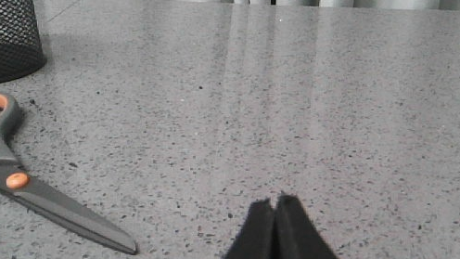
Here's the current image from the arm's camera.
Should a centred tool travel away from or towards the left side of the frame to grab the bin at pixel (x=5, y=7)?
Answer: towards
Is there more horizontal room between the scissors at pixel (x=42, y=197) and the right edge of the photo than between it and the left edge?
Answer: yes
